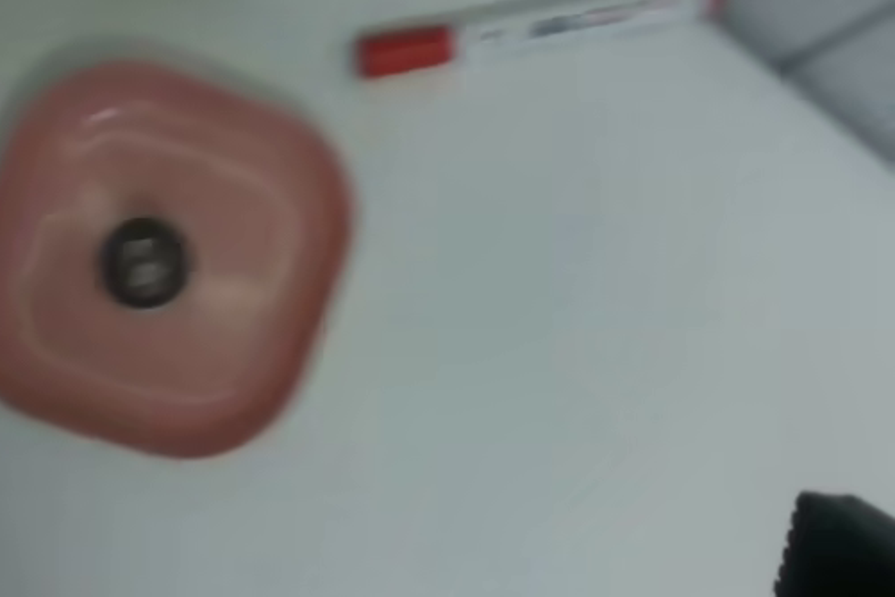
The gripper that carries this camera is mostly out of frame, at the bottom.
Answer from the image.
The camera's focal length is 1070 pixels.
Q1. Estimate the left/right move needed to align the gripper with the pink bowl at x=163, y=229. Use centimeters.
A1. left: 6.1 centimeters

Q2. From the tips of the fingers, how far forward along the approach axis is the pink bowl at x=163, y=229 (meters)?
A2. 0.280 meters

